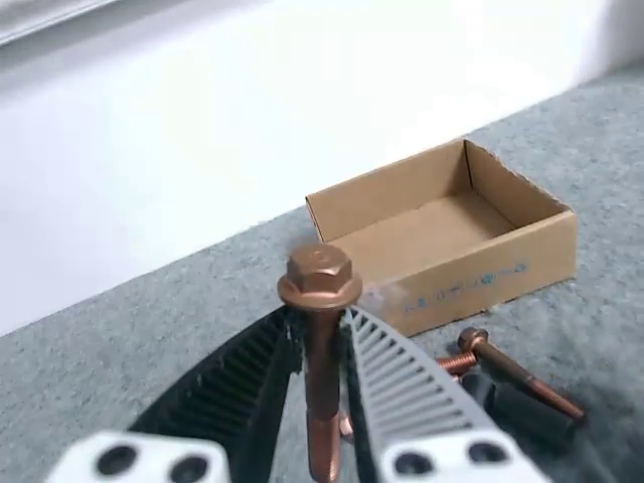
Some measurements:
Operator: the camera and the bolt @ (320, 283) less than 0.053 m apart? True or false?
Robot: False.
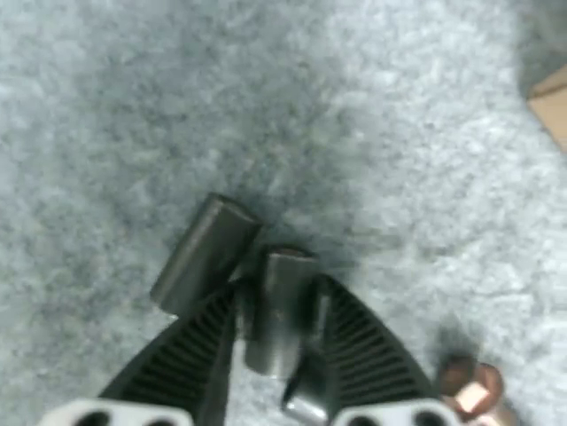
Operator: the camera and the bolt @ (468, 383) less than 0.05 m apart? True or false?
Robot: False.
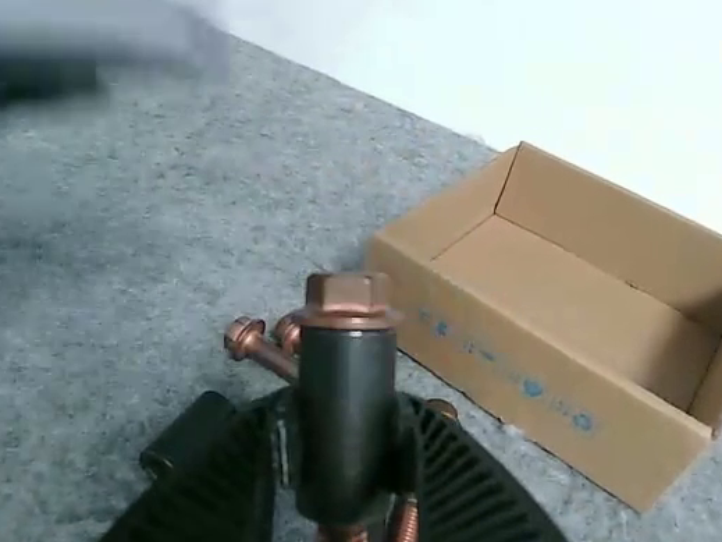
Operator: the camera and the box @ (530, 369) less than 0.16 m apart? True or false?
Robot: False.
